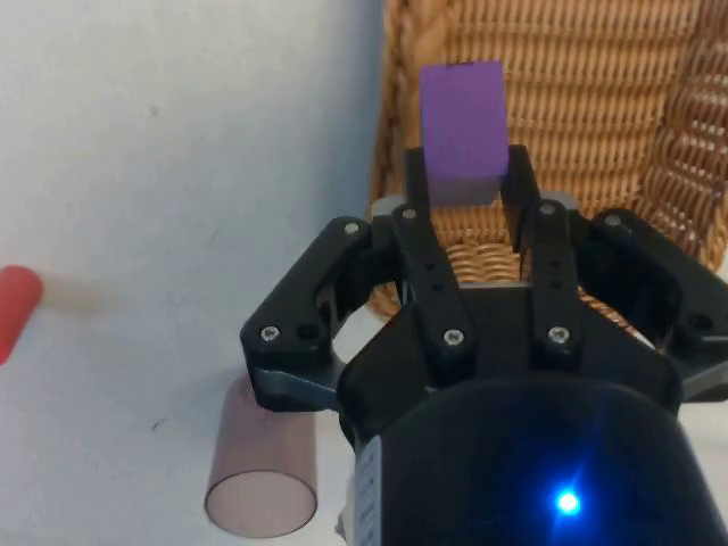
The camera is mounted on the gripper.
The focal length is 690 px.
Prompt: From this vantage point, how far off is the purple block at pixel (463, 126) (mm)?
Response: Roughly 212 mm.

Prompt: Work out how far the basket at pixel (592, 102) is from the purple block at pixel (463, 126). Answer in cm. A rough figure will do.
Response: Estimated: 20 cm.

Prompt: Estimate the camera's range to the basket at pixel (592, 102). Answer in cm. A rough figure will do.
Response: I'd estimate 38 cm.

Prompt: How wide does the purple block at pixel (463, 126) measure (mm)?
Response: It measures about 26 mm.

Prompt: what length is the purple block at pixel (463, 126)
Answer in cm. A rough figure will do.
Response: That's around 4 cm.

